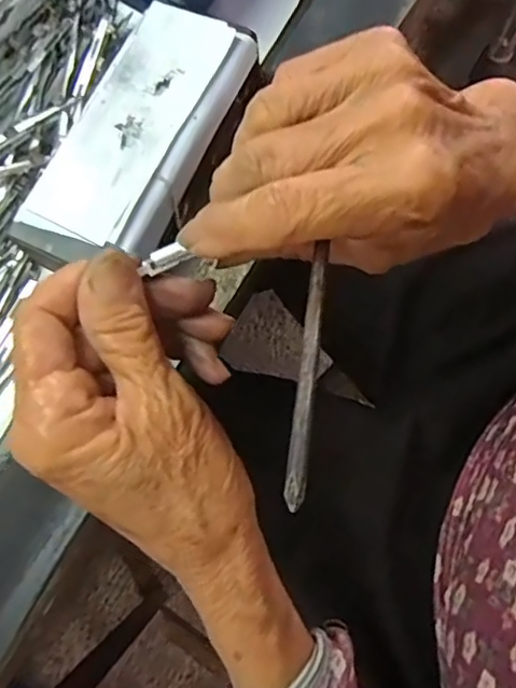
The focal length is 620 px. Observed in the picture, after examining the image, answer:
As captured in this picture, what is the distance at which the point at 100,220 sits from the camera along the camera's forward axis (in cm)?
28.5

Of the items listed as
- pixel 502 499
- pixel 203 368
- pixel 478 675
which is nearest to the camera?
pixel 203 368

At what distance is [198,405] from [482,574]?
7.33 inches

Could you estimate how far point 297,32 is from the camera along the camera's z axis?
35.1 cm

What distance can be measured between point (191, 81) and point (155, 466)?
0.20m

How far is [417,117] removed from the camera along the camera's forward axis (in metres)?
0.17

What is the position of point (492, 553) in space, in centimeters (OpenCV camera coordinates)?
(11.2, 9.9, 29.6)

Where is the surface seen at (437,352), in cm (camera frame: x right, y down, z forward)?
(11.8, 0.5, 40.3)

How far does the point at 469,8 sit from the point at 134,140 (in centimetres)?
104.9

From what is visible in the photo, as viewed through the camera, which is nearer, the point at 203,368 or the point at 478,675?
the point at 203,368

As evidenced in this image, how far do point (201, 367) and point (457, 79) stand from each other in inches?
45.60

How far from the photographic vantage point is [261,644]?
20.8 cm

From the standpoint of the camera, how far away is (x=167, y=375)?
193mm

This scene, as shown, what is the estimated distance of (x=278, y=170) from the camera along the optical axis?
0.585ft

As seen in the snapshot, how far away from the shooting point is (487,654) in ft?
0.91

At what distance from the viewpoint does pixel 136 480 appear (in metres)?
0.18

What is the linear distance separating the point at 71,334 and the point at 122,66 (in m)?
0.17

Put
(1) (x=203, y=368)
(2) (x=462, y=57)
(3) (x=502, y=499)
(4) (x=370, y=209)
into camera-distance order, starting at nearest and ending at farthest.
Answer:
(4) (x=370, y=209) → (1) (x=203, y=368) → (3) (x=502, y=499) → (2) (x=462, y=57)

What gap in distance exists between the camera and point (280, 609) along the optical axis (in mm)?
215

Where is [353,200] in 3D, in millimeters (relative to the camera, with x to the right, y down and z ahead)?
(27, -40, 168)

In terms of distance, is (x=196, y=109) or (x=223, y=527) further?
(x=196, y=109)

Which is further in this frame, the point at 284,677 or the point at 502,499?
the point at 502,499

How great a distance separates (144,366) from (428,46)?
1.14m
